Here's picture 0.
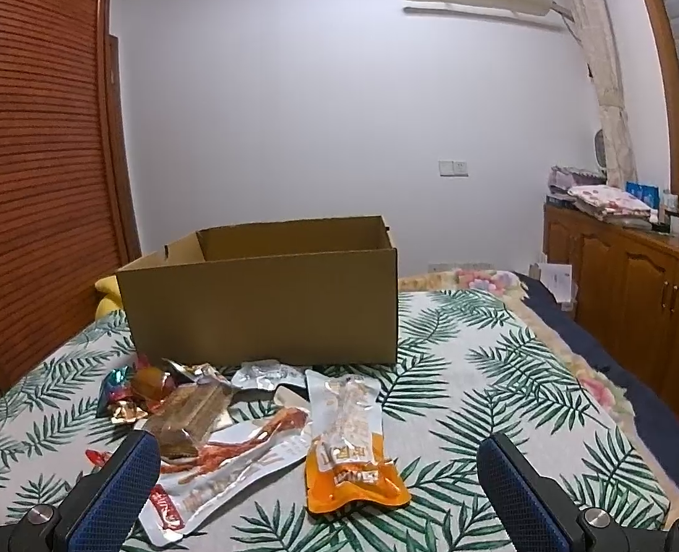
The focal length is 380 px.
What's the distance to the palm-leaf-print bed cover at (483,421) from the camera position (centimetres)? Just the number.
28.9
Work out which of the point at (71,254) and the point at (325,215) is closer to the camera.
point at (71,254)
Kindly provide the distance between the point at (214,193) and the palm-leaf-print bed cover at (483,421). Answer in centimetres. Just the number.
218.0
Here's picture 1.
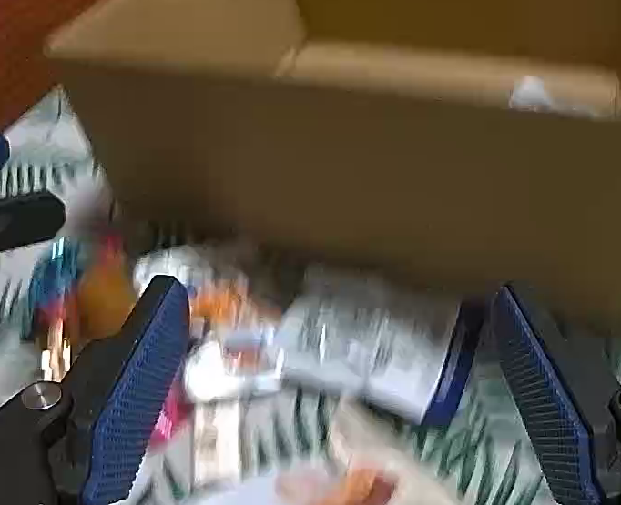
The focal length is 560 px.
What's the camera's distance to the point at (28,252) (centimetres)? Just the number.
34.1
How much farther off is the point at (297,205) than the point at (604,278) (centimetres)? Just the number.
4.7
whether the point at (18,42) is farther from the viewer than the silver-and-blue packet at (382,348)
yes
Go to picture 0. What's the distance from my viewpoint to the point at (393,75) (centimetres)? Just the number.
195.9
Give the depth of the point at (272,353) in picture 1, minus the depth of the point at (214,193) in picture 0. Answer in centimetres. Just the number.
-193.8
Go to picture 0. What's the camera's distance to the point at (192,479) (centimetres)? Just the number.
21.7
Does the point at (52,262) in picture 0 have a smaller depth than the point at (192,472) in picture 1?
no
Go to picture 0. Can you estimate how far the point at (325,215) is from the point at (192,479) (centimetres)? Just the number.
205.6
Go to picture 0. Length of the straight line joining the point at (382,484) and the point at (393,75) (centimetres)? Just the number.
218.1
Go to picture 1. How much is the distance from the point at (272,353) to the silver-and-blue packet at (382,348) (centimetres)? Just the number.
4.8
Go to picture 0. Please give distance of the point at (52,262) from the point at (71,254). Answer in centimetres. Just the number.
9.2
